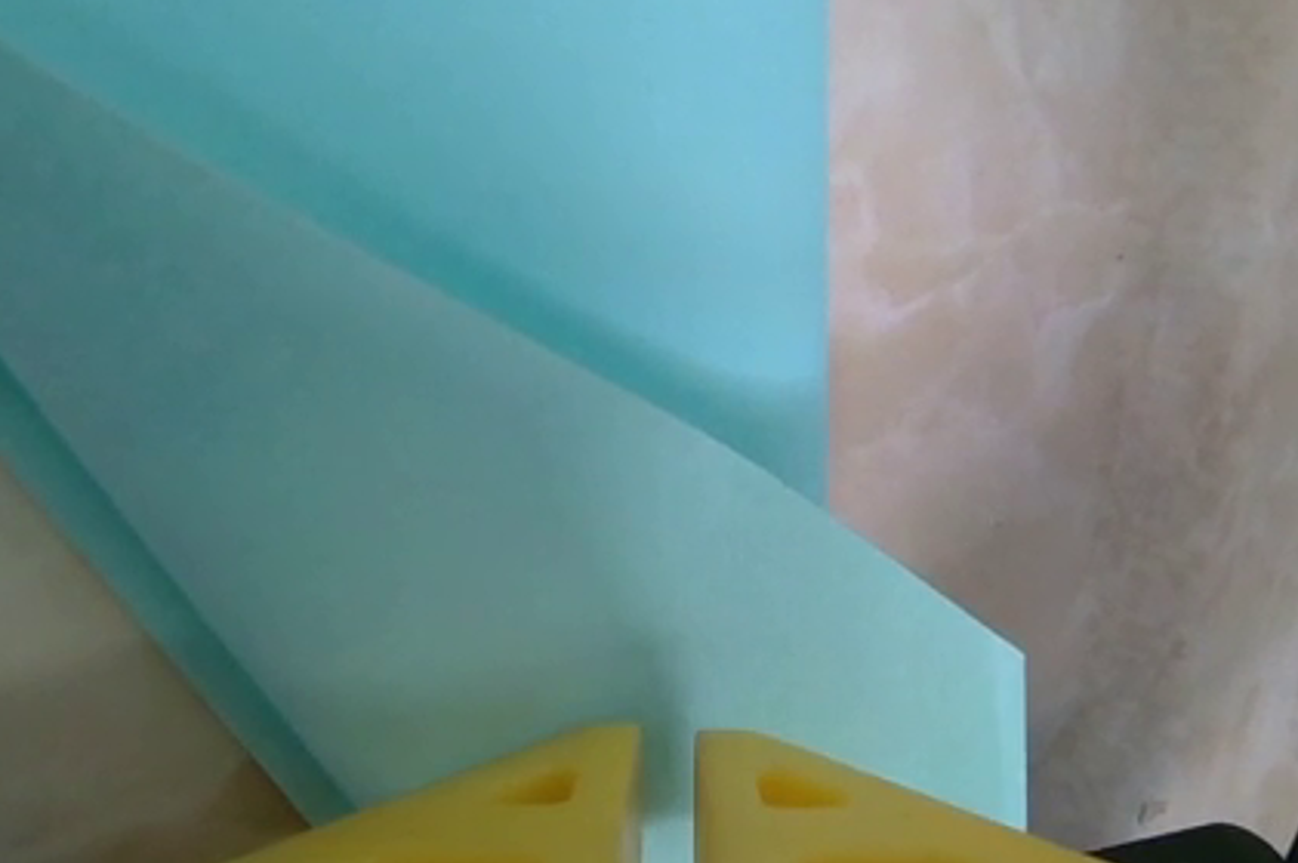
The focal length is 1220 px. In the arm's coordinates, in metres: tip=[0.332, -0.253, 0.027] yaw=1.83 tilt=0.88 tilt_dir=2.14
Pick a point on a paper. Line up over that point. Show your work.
Paper: at (143, 161)
Going straight down, the gripper lands at: (562, 730)
Offset right in the picture ≈ -0.032 m
Offset up in the picture ≈ 0.049 m
Picture right, in the arm's axes = (cos(yaw), sin(yaw)) = (cos(1.83), sin(1.83)) = (-0.256, 0.967)
Picture up, in the arm's axes = (-sin(yaw), cos(yaw)) = (-0.967, -0.256)
Move = offset right × picture right + offset up × picture up = -0.032 × (-0.256, 0.967) + 0.049 × (-0.967, -0.256) = (-0.039, -0.043) m
Target = tip + move = (0.332, -0.253) + (-0.039, -0.043) = (0.293, -0.296) m
Length of the move = √((-0.039)² + (-0.043)²) = 0.058 m
Lined up before moving (within 0.02 m)? 0.058 ≥ 0.02, so no
